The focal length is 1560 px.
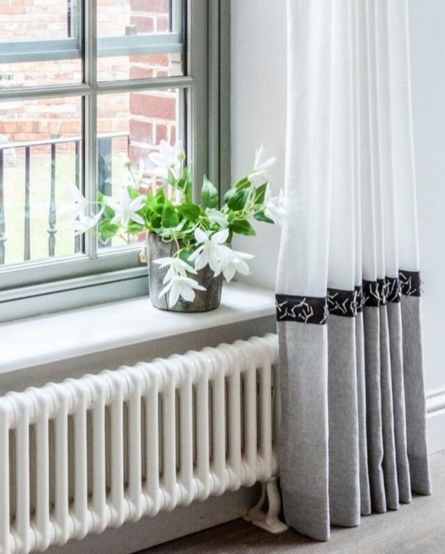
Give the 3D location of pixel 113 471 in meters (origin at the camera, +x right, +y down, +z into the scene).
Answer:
(-0.25, 0.44, 3.53)

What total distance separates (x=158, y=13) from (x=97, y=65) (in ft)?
0.88

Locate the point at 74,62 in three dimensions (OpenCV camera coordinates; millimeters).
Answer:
(-361, -524, 3801)

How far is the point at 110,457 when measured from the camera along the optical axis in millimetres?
3584

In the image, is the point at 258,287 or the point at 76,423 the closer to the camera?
the point at 76,423

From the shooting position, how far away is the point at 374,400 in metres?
4.06

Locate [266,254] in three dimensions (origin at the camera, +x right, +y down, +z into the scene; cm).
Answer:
(12, -6, 422)

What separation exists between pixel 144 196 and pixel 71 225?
244 mm

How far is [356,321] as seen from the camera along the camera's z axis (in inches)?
156

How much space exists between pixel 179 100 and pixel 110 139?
29 cm

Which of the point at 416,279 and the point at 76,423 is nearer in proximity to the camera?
the point at 76,423

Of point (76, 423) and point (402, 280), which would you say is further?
point (402, 280)

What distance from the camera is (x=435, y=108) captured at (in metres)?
4.50

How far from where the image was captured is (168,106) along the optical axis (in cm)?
411

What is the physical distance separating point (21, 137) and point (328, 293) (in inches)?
34.0

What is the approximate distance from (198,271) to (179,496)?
21.7 inches

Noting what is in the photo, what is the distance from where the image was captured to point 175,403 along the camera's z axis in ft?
12.4

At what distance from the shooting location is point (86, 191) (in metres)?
3.88

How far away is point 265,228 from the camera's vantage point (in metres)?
4.20

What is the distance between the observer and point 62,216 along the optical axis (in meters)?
3.87

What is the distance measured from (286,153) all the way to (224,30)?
1.53 feet
